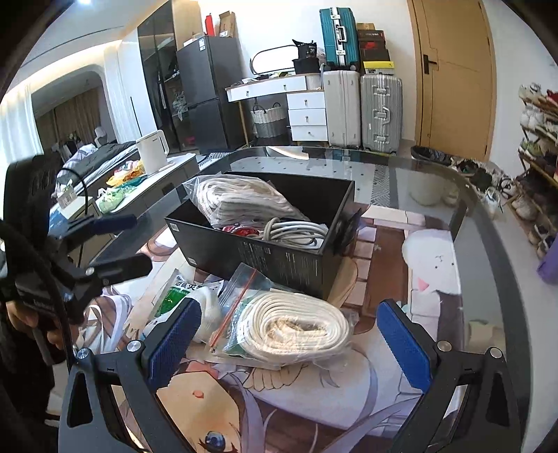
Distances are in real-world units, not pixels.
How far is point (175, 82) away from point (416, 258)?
2969 millimetres

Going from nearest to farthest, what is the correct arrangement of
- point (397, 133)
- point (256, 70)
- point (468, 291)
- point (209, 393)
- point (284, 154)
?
point (209, 393) < point (468, 291) < point (284, 154) < point (397, 133) < point (256, 70)

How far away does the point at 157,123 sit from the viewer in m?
2.24

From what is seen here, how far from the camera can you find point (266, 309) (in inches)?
5.89

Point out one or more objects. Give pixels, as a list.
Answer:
- bagged rope coil (296, 328)

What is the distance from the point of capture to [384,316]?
9.7 cm

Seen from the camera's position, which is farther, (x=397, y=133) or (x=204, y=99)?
(x=204, y=99)

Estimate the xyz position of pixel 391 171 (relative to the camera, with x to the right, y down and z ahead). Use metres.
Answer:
(0.229, -0.157, 0.424)

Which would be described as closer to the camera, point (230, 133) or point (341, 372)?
point (341, 372)

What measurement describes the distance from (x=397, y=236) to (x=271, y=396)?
225 mm

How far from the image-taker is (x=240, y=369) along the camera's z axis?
0.485 feet

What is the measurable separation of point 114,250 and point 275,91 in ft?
6.12

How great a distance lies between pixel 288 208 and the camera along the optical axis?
194 millimetres

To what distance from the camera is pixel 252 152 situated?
0.61 meters

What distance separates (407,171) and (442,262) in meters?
0.30

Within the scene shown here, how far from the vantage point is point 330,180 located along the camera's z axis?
224 millimetres

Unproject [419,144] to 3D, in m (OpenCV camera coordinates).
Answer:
(1.360, -1.013, 1.779)

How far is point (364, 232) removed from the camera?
0.26 meters
